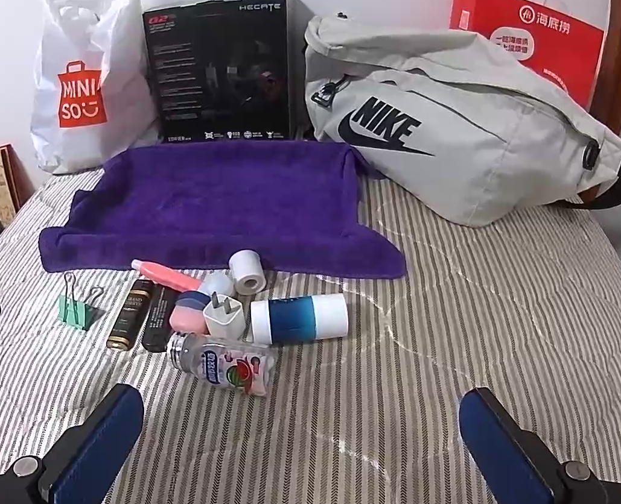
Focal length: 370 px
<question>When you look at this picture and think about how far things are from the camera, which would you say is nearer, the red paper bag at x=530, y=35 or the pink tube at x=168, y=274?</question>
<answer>The pink tube</answer>
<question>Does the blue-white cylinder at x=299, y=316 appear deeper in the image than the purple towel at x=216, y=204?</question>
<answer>No</answer>
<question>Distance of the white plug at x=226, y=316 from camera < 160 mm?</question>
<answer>No</answer>
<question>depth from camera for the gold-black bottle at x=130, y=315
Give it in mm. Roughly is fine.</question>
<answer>309 mm</answer>
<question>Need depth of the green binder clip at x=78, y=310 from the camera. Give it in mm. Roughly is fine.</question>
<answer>306 mm</answer>
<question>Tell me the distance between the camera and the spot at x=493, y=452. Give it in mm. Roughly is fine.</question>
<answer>80 mm</answer>
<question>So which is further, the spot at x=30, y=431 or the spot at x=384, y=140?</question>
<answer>The spot at x=384, y=140</answer>
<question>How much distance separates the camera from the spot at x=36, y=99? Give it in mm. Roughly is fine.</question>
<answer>451 mm</answer>
